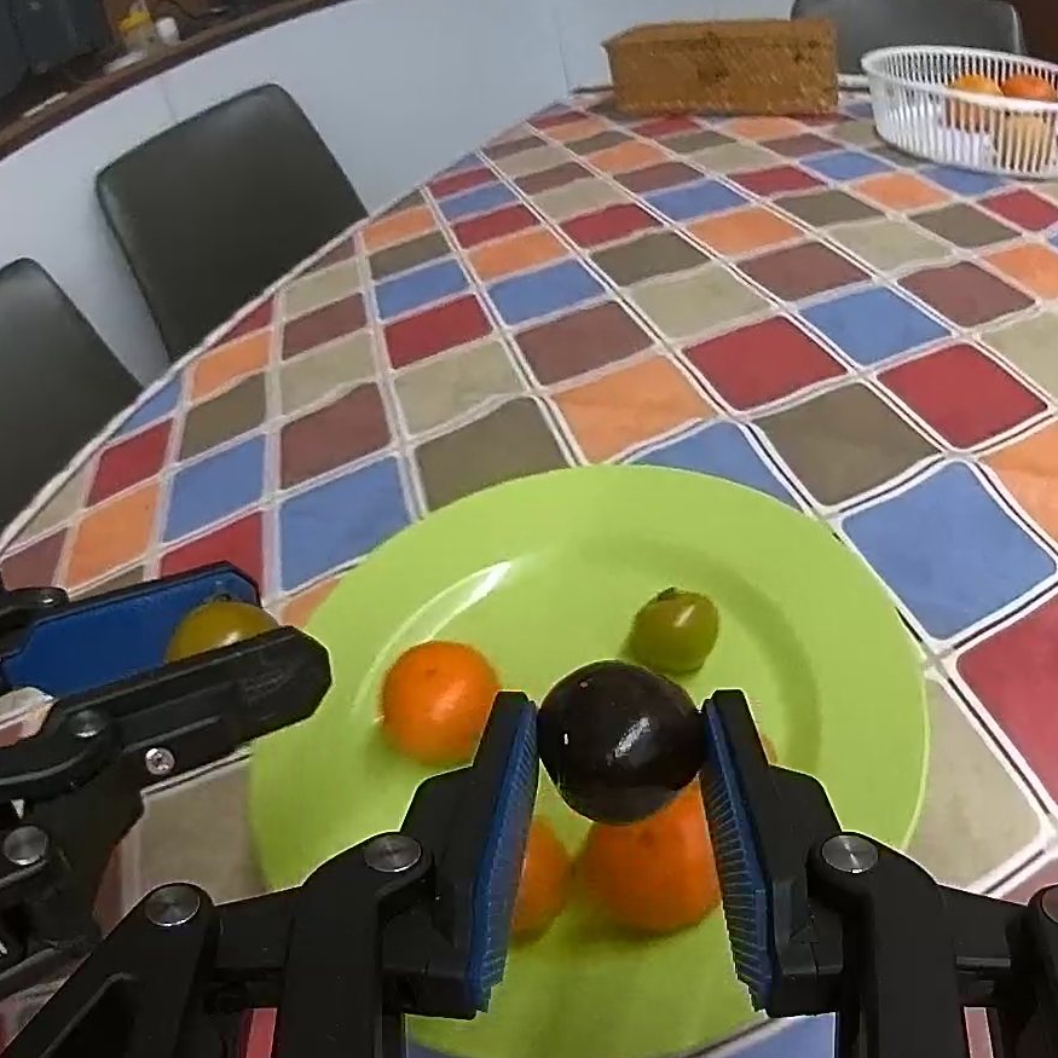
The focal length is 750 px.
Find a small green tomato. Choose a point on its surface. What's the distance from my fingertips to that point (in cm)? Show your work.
Where the fingertips would meet: at (624, 717), depth ~ 12.9 cm
Small green tomato: at (675, 631), depth ~ 23.2 cm
Ahead = object depth - fingertip depth = 23.2 - 12.9 = 10.3 cm
Right of the fingertips ~ 1.7 cm
Down from the fingertips ~ 0.1 cm
Distance = sqrt(ahead**2 + right**2 + down**2) = sqrt(10.3**2 + 1.7**2 + 0.1**2) = 10.4 cm
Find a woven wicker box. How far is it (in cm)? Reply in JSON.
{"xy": [723, 63], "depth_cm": 69.6}
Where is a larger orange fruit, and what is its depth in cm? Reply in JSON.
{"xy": [651, 859], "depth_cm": 17.0}
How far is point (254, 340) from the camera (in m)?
0.506
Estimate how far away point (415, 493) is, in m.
0.342
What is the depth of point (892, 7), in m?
0.876
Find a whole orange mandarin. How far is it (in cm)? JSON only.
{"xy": [439, 698], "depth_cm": 21.7}
